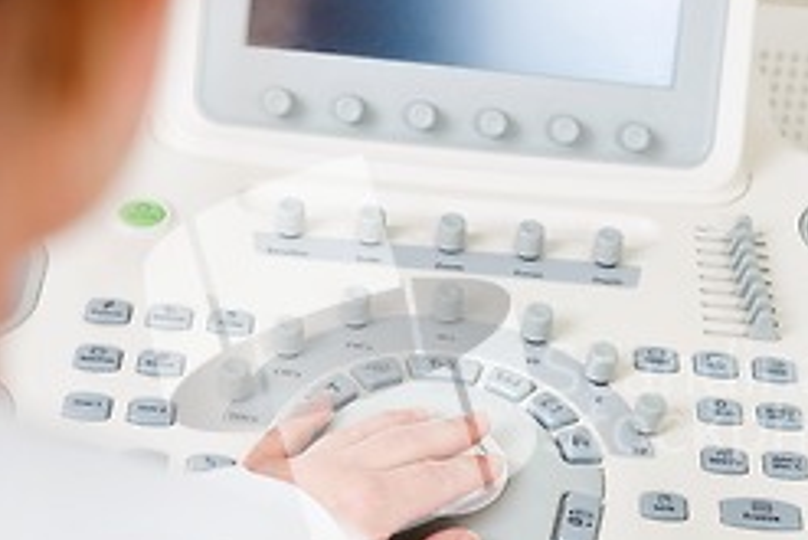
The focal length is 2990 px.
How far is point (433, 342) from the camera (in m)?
1.868
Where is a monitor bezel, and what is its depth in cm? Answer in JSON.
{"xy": [528, 103], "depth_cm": 199.0}
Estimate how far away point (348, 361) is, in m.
1.845
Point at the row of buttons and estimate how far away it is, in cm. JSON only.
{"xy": [482, 122], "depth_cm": 198.7}
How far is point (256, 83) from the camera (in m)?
1.989
